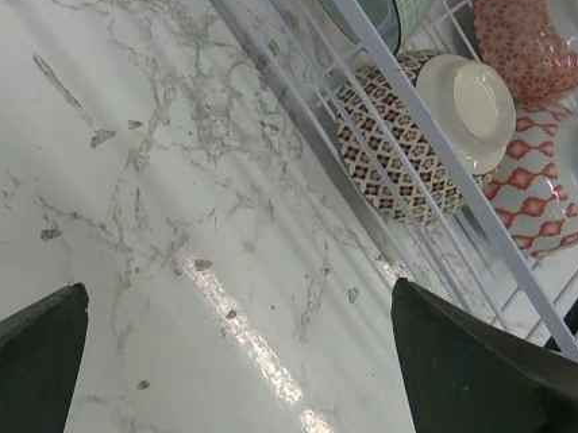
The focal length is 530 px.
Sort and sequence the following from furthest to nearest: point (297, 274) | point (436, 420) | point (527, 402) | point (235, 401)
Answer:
point (297, 274) > point (235, 401) > point (436, 420) > point (527, 402)

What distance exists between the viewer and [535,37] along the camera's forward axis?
39.2 cm

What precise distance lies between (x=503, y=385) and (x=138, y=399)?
22.8 cm

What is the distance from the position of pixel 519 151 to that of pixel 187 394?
0.265 meters

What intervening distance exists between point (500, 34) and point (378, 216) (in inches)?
6.93

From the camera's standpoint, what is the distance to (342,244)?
35.1 cm

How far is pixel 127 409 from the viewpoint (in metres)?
0.268

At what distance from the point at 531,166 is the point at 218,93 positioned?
0.210m

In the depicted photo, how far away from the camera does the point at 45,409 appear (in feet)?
0.368

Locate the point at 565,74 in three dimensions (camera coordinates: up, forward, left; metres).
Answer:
(0.103, 0.404, -0.201)

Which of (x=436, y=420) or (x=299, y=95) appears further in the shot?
(x=299, y=95)

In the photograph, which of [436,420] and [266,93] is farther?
[266,93]

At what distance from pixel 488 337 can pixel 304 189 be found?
248 millimetres

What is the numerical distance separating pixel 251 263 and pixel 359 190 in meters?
0.081

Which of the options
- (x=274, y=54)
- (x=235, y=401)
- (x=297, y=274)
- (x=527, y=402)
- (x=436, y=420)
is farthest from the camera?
(x=274, y=54)

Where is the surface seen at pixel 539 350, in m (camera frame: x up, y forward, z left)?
(-0.023, 0.095, -0.043)

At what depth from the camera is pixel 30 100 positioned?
0.276 metres

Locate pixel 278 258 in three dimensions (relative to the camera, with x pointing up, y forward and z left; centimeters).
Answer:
(-2.6, 32.7, 0.7)

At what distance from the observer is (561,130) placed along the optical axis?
36.7 cm

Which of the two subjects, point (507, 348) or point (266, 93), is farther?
point (266, 93)

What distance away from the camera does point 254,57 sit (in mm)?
348

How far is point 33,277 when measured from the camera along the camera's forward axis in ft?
0.850

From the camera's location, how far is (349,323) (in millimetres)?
342
